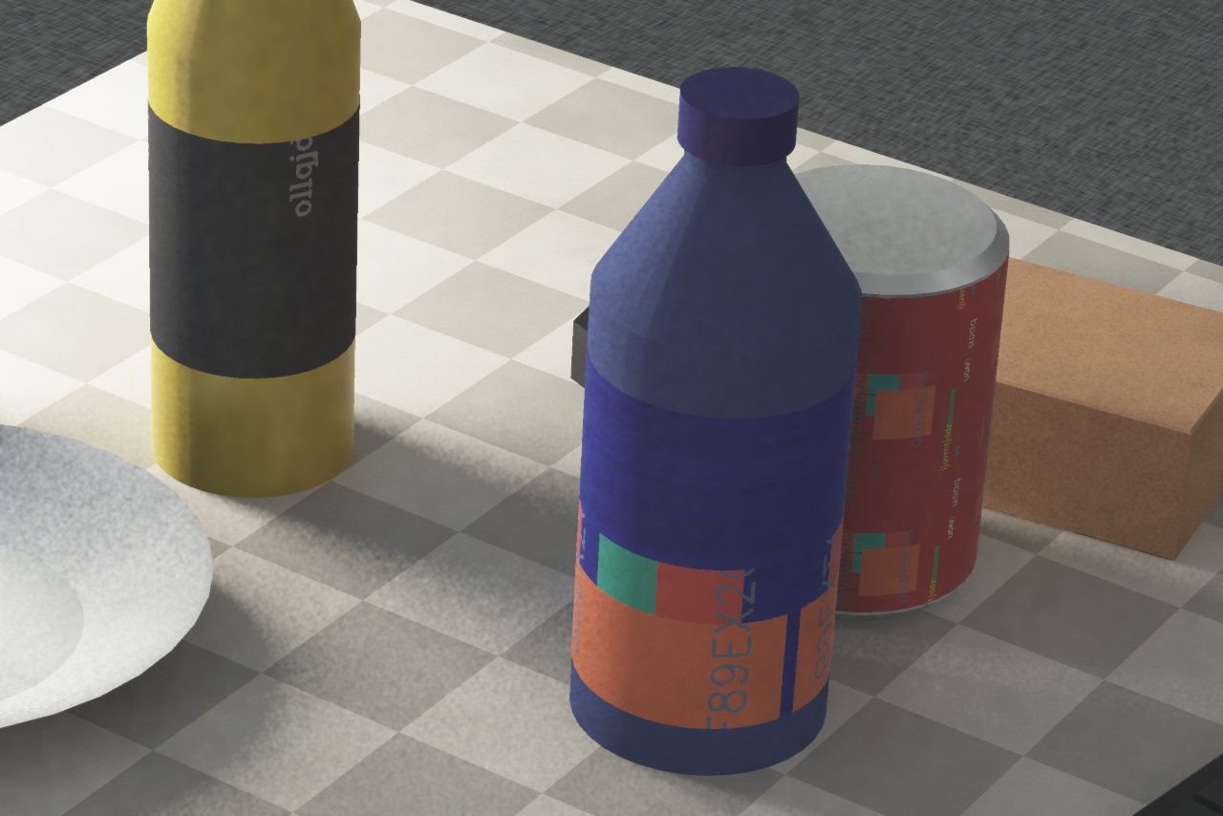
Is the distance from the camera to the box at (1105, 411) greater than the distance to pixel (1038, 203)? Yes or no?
No.
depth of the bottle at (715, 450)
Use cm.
Approximately 105 cm.
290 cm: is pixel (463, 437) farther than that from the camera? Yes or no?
No.
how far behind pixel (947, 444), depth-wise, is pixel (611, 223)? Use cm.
Approximately 23 cm.
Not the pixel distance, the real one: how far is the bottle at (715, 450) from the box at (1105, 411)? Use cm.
Approximately 18 cm.
